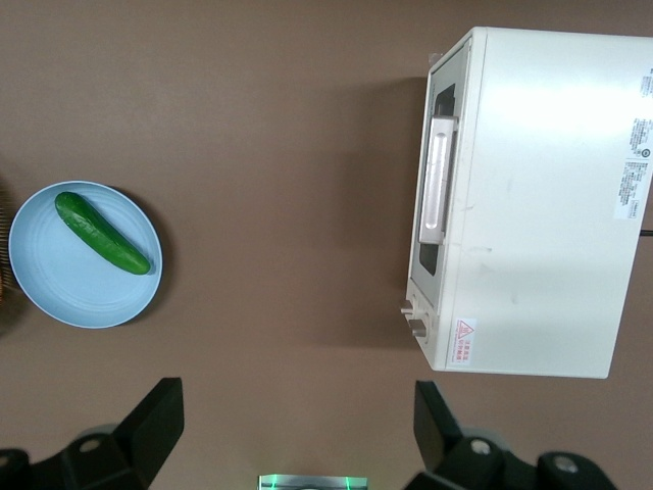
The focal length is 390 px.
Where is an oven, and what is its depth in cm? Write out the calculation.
Position in the image: (542, 203)
Opposite edges: (512, 374), (550, 32)
Apparent span = sqrt((550 - 512)^2 + (374 - 32)^2) = 344 px
Real span: about 35.5 cm
Distance from the camera = focal length * real span / apparent span = 390 * 35.5 / 344 = 40.2 cm
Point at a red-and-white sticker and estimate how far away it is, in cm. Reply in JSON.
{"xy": [463, 343], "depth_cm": 43.1}
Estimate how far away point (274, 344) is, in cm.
64.6
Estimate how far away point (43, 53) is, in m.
0.550
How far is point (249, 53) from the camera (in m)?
0.558
